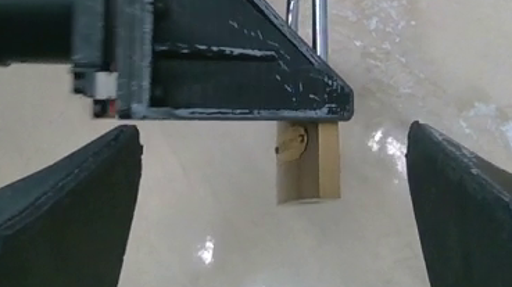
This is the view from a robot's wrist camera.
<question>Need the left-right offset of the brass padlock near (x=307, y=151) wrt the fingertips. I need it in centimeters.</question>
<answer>right 1.3 cm</answer>
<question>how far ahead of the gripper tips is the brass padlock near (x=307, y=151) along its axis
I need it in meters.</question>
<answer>0.029 m</answer>
